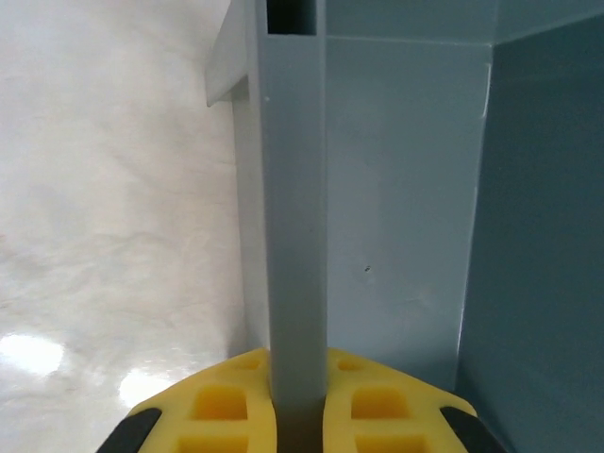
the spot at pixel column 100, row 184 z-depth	0.154 m
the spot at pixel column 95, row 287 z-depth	0.163 m
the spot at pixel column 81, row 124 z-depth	0.147 m
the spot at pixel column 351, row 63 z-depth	0.169 m
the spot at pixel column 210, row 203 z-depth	0.169 m
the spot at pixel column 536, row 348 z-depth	0.174 m
